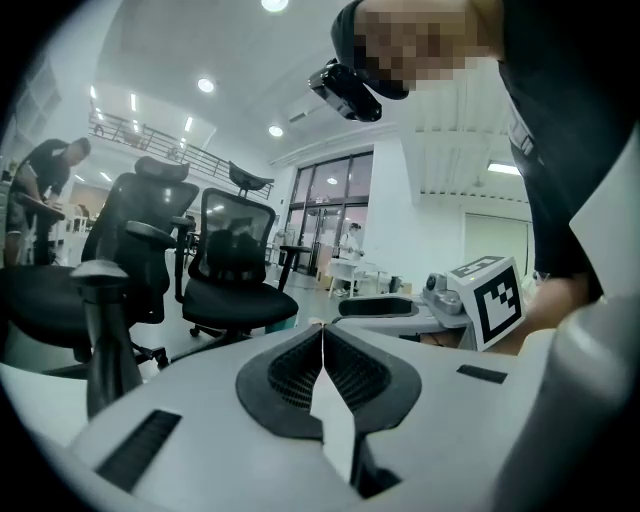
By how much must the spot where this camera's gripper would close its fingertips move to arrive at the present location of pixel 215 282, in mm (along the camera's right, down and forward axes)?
(-607, 114, 638)

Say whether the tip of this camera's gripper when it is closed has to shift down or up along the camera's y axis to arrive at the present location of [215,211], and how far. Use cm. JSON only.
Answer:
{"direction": "up", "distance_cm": 31.9}

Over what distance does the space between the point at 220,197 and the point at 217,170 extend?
5.25 meters

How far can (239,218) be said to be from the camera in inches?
37.10

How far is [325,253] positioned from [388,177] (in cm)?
293.6

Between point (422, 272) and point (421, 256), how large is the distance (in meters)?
0.37

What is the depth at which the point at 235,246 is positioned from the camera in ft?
2.94

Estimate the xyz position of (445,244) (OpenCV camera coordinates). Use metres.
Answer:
(2.781, -0.193, 2.796)

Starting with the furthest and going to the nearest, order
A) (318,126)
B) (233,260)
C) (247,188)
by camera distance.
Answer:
(318,126)
(247,188)
(233,260)

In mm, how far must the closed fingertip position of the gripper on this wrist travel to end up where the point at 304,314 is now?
1843

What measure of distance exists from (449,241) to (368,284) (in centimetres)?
211.7

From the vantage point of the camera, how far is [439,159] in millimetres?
1833

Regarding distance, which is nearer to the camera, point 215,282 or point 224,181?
point 215,282

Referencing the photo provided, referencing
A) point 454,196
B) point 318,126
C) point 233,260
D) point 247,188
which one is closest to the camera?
point 233,260

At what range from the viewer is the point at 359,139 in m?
4.11

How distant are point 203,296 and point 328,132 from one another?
5.96 meters

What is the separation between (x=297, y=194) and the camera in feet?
19.50

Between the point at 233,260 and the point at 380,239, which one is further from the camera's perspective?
the point at 380,239

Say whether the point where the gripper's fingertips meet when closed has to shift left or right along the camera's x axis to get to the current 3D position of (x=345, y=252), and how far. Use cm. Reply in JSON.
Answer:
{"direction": "right", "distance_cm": 50.1}

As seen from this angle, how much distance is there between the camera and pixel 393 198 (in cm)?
353.2

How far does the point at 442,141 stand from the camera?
143.4 cm

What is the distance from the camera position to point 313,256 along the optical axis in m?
5.13

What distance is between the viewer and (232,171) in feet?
2.91

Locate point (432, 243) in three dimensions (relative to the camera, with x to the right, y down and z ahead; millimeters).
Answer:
(2539, -220, 2965)

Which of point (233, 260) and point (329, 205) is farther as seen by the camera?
point (329, 205)

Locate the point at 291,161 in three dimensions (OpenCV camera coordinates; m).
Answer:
(-1.243, -3.904, 5.765)

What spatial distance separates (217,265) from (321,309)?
1.60m
